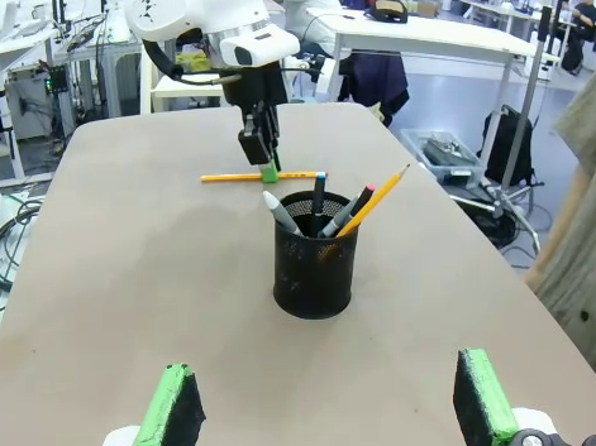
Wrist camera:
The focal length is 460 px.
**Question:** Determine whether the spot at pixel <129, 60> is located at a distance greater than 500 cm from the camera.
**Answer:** No.

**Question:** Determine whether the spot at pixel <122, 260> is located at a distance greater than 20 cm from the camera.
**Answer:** Yes.

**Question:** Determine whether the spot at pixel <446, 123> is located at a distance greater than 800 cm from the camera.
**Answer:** No.

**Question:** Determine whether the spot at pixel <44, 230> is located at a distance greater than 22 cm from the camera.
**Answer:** Yes.

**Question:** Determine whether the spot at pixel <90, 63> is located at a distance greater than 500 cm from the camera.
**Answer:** No.

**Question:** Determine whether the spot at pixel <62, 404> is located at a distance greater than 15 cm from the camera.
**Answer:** Yes.

